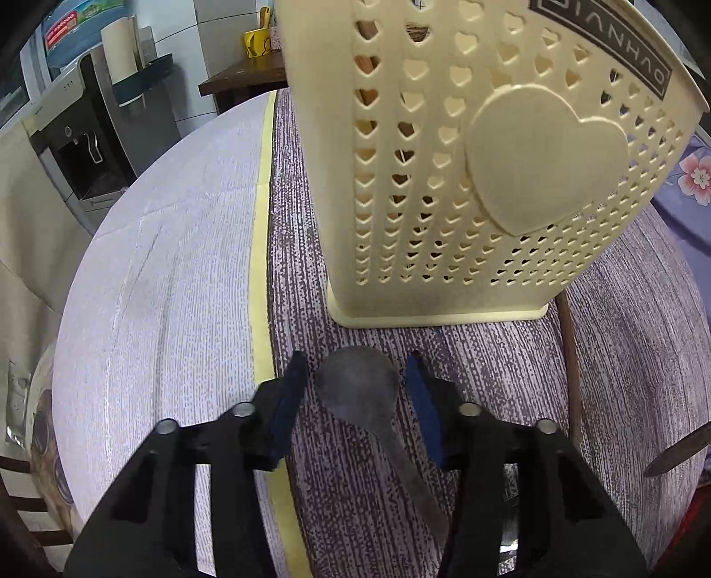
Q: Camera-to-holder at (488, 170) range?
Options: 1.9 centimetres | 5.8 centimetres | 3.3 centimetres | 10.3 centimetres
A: 5.8 centimetres
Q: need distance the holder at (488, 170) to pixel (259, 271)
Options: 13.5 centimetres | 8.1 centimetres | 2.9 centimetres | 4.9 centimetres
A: 13.5 centimetres
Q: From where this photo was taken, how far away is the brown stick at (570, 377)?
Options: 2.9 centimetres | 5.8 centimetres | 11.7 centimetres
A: 11.7 centimetres
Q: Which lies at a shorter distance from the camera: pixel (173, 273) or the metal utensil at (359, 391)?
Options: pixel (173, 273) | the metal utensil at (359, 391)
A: the metal utensil at (359, 391)
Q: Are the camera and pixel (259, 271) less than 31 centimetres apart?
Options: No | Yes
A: Yes
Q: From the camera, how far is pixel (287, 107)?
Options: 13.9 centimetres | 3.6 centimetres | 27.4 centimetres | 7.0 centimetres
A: 27.4 centimetres
